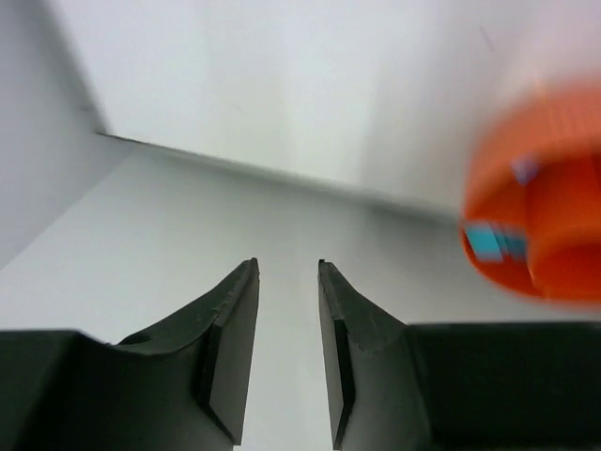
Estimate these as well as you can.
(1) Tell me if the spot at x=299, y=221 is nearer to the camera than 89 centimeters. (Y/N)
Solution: Y
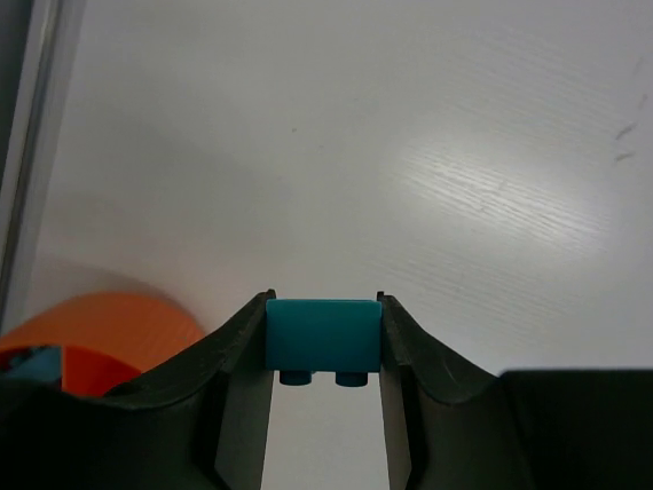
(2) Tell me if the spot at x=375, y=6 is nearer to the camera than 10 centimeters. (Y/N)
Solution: N
